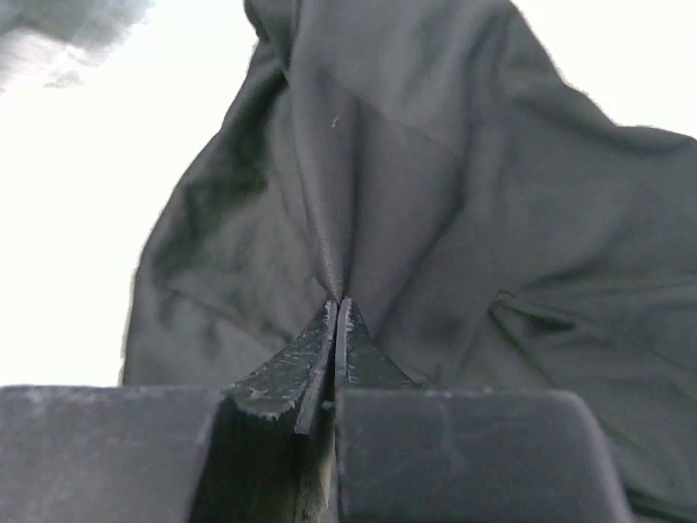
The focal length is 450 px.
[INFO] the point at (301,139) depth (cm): 20.7
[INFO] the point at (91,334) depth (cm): 26.1
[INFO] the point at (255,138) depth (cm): 23.1
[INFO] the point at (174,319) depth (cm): 24.4
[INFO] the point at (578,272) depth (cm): 23.1
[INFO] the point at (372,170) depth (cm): 21.8
